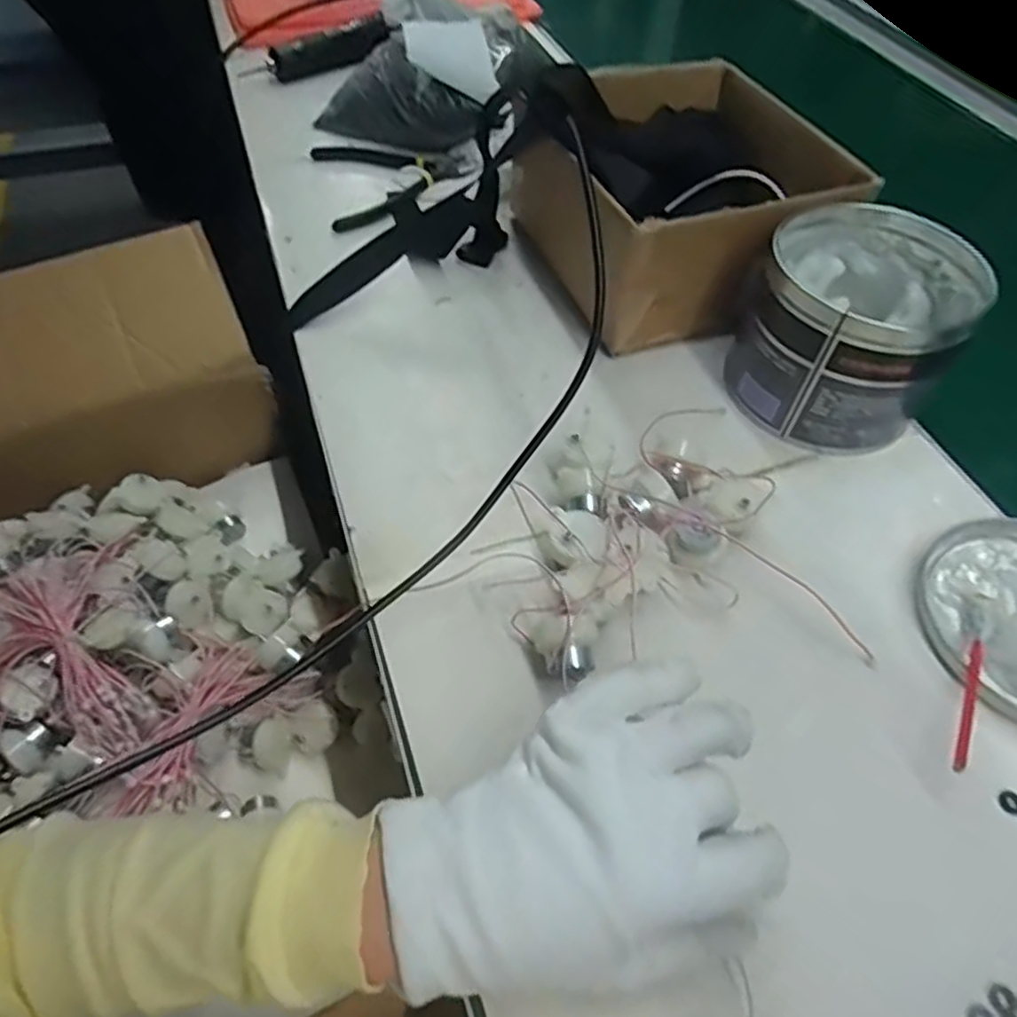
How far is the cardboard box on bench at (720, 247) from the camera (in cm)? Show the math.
Edges: (608, 352), (841, 145)
Actual size: about 24.0 cm
Size in the image = sqrt((841 - 608)^2 + (352 - 145)^2) = 312 px
Focal length: about 690 px
Depth = focal length * actual size / size in the image = 690 * 24.0 / 312 = 53.1 cm
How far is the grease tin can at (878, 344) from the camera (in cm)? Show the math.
Edges: (920, 215), (773, 433)
Actual size: about 17.1 cm
Size in the image = sqrt((920 - 773)^2 + (433 - 215)^2) = 263 px
Depth = focal length * actual size / size in the image = 690 * 17.1 / 263 = 44.9 cm
